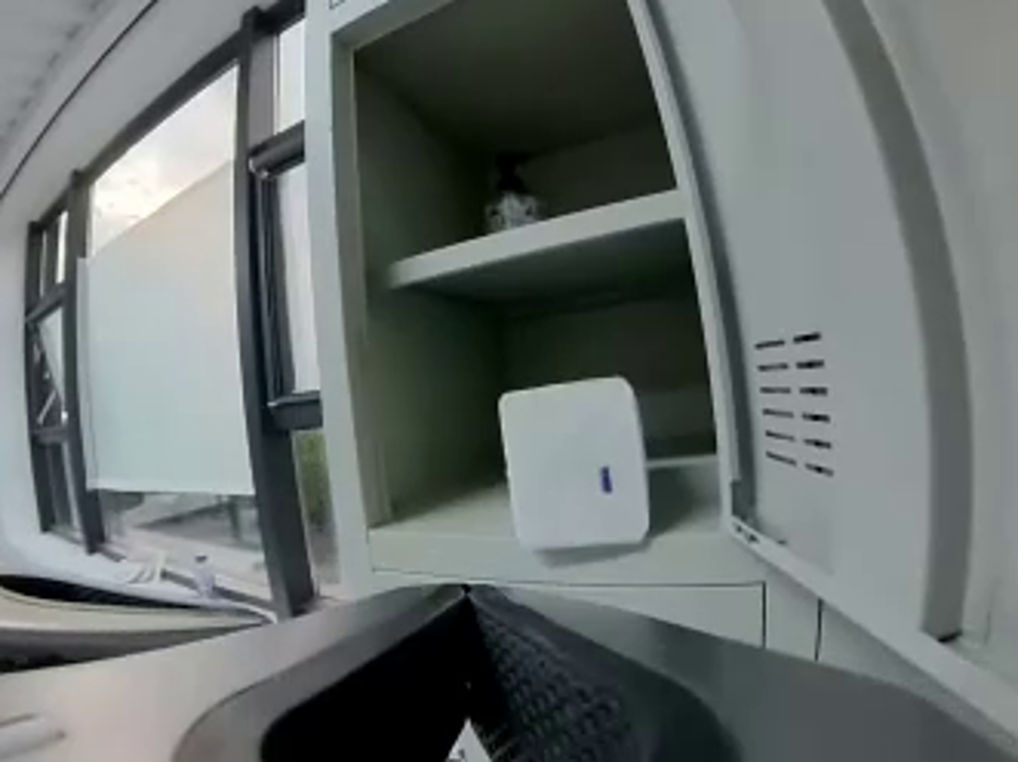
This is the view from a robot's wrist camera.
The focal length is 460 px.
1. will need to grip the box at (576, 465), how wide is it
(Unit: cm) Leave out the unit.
7.6
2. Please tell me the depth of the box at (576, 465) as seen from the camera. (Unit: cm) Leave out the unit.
24.5
